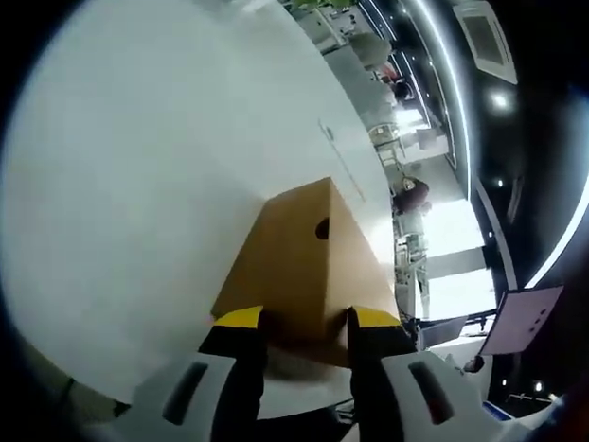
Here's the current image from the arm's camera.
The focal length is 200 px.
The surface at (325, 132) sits 0.479 m from the camera.
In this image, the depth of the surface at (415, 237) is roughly 3.911 m.
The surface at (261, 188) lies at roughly 0.256 m from the camera.
